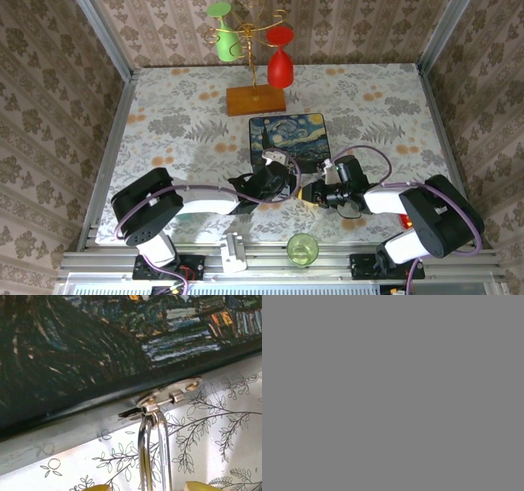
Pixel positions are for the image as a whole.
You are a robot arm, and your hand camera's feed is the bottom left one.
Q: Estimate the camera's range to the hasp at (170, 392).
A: In camera coordinates, the hasp at (170, 392) has a depth of 7.6cm.
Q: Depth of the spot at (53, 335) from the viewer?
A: Measured from the camera, the spot at (53, 335) is 6.3cm away.
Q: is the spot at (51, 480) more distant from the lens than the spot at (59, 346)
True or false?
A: True.
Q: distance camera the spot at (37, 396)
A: The camera is separated from the spot at (37, 396) by 5.7cm.
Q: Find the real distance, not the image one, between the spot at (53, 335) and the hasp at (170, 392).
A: The distance separating the spot at (53, 335) and the hasp at (170, 392) is roughly 3.6cm.
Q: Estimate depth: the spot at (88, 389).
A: From the look of it, the spot at (88, 389) is 6.1cm from the camera.
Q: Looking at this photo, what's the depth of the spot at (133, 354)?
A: The z-distance from the camera to the spot at (133, 354) is 6.7cm.
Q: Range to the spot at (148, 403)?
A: In this image, the depth of the spot at (148, 403) is roughly 7.6cm.
